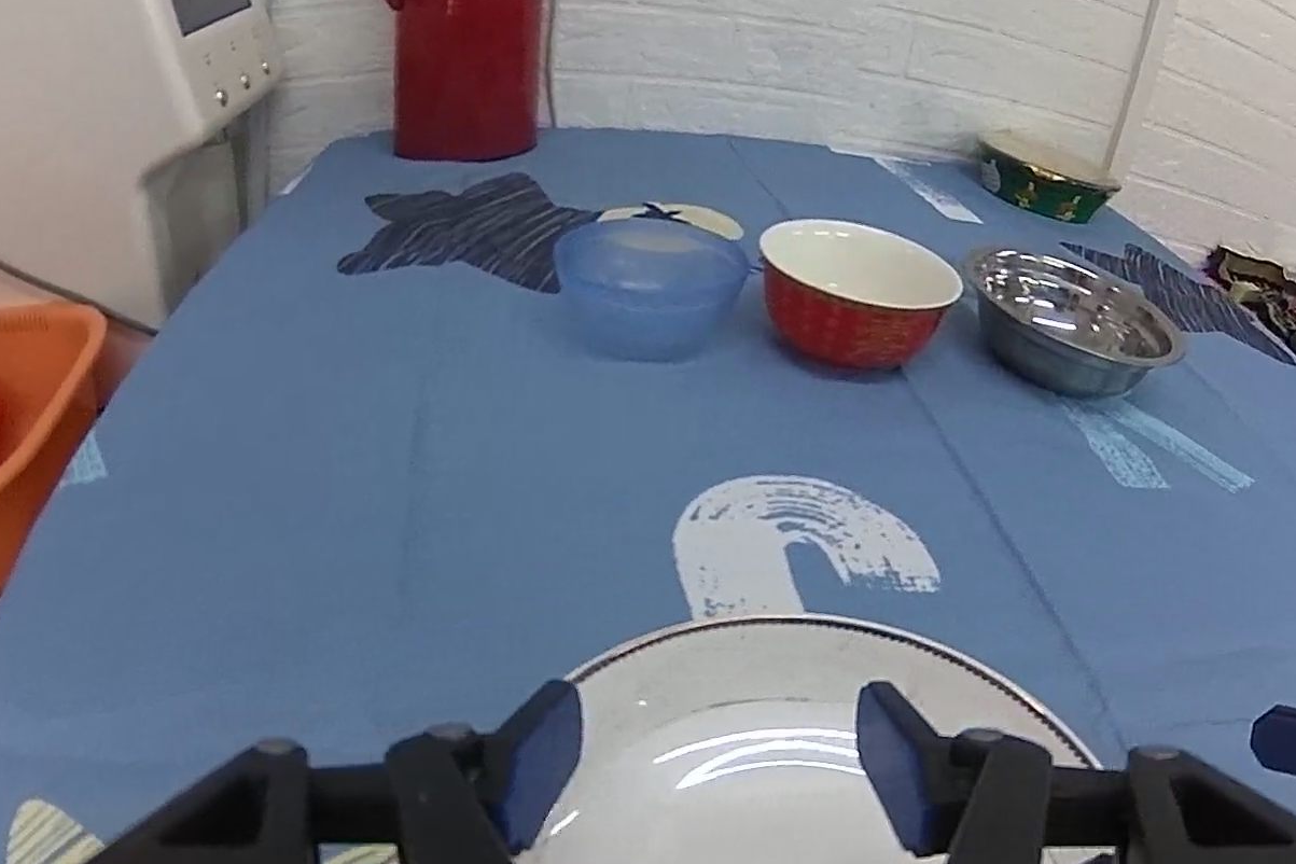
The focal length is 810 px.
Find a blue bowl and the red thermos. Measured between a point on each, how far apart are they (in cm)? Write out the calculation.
Blue bowl: pixel (648, 300), depth ≈ 36.4 cm
Red thermos: pixel (467, 3), depth ≈ 55.0 cm
Gap across the image ≈ 37.5 cm
Depth gap = 55.0 - 36.4 = 18.6 cm
Total distance = √(gap across the image² + depth gap²) = √(37.5² + 18.6²) = 41.9 cm
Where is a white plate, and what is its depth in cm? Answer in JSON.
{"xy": [771, 757], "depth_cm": 21.5}
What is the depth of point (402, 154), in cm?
62.6
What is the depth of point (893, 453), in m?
0.371
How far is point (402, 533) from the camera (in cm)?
28.5
